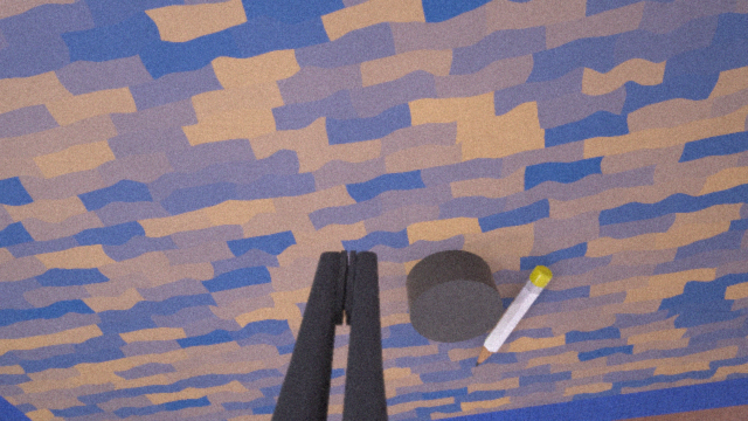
Forward gap along the tool axis between gripper tips and the cap in m? Round it.
roughly 0.07 m
Which direction and how far sideways to align the fingertips with the cap in m? Round it.
right: 0.05 m
distance left right from fingers to the pencil in m? Round it.
right: 0.09 m
The point at x=381, y=276: nearer than 0.3 m to the end effector's fingertips? True or false?
true
Left or right: which way must the jaws travel to line up with the point at x=713, y=382?
right
